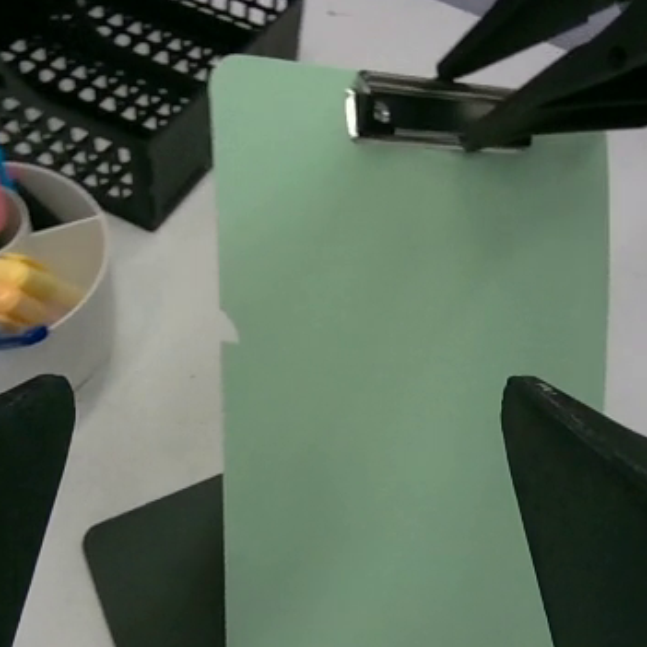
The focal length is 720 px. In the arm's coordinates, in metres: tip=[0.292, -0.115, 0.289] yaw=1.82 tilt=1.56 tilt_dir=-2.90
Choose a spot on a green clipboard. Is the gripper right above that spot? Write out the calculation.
Green clipboard: pixel (400, 277)
Going straight down, the gripper lands at: (252, 620)
Error right in the picture ≈ 0.052 m
Error up in the picture ≈ 0.116 m
Picture right, in the arm's axes = (cos(yaw), sin(yaw)) = (cos(1.82), sin(1.82)) = (-0.247, 0.969)
Picture up, in the arm's axes = (-sin(yaw), cos(yaw)) = (-0.969, -0.247)
Move = error right × picture right + error up × picture up = 0.052 × (-0.247, 0.969) + 0.116 × (-0.969, -0.247) = (-0.125, 0.022) m
Goal = tip + move = (0.292, -0.115) + (-0.125, 0.022) = (0.167, -0.093) m
Distance to move = √((-0.125)² + 0.022²) = 0.127 m
Lined up (within 0.02 m)? 0.127 ≥ 0.02, so no
